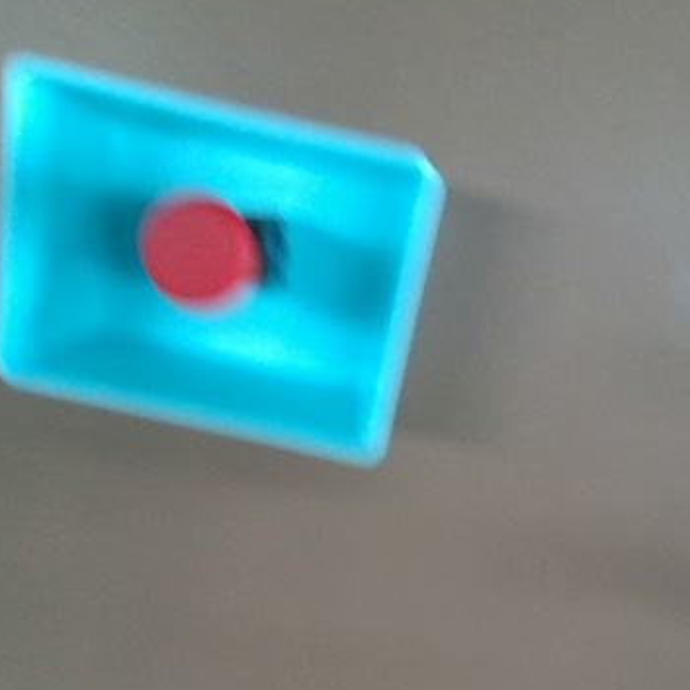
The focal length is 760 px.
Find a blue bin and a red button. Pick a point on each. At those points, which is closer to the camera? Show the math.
Blue bin: pixel (298, 368), depth ~ 34.5 cm
Red button: pixel (198, 247), depth ~ 25.4 cm
Depths: 25.4 < 34.5
Answer: red button
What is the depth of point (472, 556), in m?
0.375
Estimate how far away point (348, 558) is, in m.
0.375
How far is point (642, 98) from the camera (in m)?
0.310
